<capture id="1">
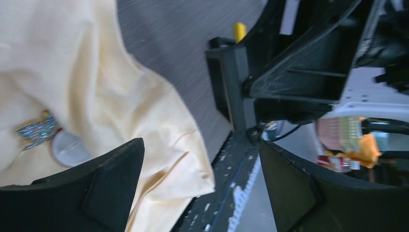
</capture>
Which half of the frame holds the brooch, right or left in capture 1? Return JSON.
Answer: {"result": "left"}
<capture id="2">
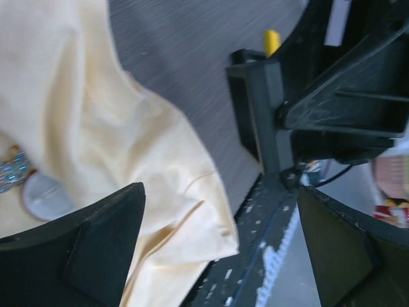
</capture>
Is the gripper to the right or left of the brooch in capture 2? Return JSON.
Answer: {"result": "right"}
